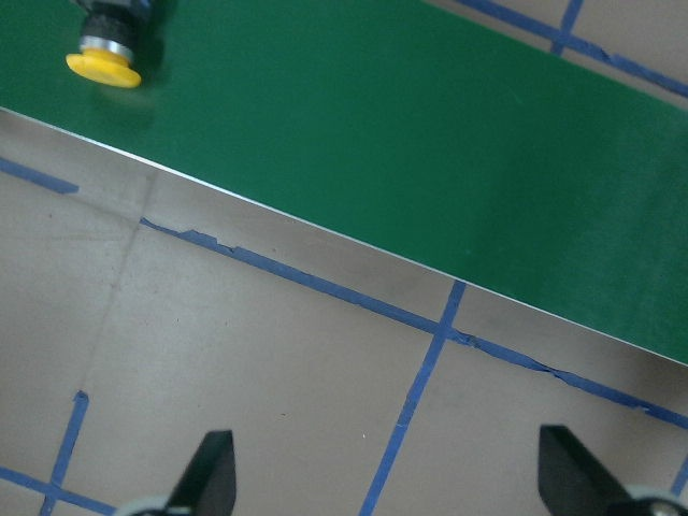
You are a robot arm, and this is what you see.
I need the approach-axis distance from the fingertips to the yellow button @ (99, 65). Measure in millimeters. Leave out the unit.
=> 141
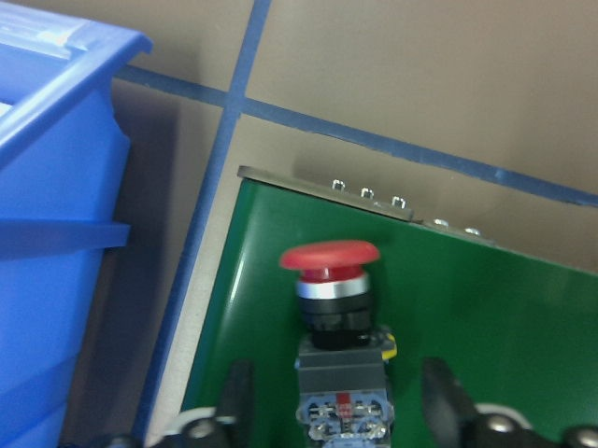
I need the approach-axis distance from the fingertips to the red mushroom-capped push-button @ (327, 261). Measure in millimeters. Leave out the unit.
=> 20
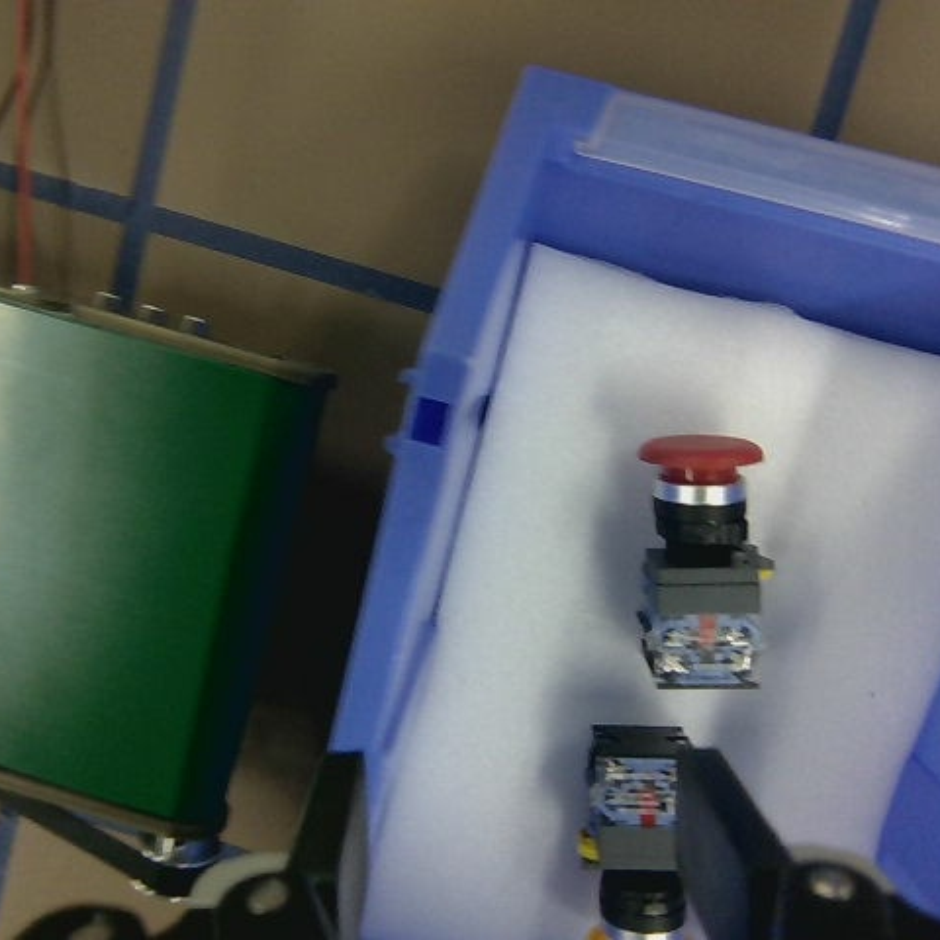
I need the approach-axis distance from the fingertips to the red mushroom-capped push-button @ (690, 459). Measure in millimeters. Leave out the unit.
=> 124
